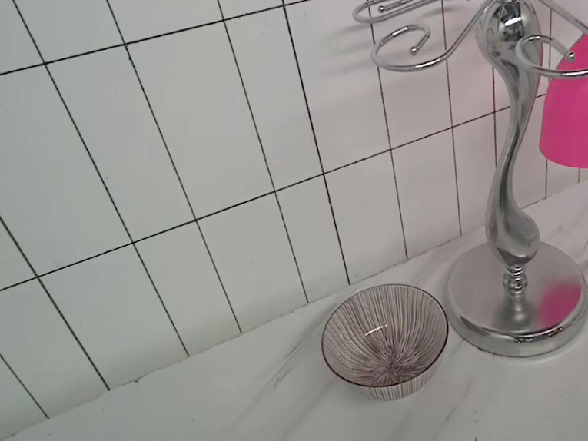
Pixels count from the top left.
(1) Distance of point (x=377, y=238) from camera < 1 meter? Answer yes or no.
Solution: yes
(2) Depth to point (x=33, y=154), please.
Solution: 0.458 meters
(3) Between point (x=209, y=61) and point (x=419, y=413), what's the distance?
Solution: 0.334 meters
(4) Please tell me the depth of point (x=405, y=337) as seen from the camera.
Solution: 0.483 meters
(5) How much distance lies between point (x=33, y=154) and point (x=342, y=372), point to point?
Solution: 0.295 meters
